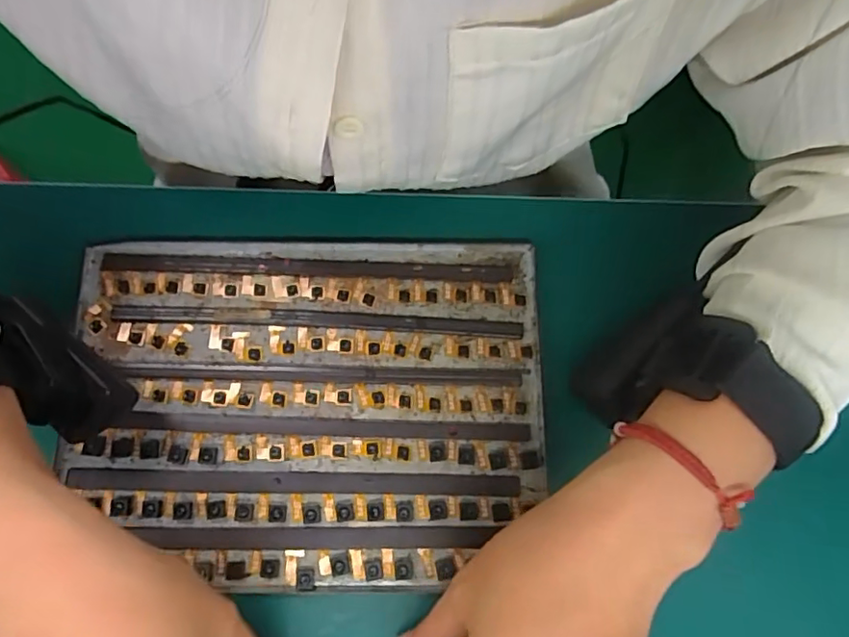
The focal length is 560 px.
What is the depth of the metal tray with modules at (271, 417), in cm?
29.8
